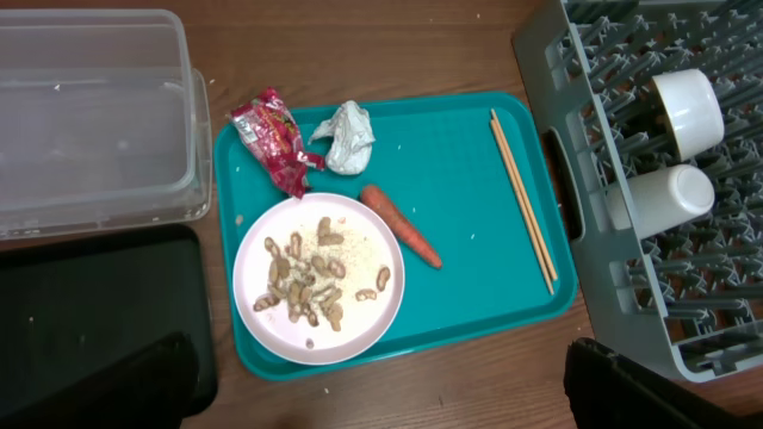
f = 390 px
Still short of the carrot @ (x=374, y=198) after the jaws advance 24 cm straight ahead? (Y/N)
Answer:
Y.
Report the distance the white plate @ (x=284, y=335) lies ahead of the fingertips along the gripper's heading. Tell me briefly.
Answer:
Something like 24.9 cm.
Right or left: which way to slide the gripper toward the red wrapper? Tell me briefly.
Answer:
Should be left.
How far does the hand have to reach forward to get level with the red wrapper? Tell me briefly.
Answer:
The red wrapper is 36.8 cm ahead.
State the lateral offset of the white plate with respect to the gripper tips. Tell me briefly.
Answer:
10.8 cm left or so.
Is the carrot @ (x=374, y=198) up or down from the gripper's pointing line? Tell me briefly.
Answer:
The gripper should go down.
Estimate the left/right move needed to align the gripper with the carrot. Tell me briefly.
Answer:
It's 1.0 cm left.
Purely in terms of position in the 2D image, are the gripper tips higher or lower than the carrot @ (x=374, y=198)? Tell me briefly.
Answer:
The gripper tips are lower in the 2D image.
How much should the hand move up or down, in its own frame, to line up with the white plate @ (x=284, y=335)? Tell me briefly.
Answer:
Move the gripper 23.0 cm down.
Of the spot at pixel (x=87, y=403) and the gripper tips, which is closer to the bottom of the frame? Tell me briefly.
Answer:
The spot at pixel (x=87, y=403) is nearer the bottom of the frame than the gripper tips.
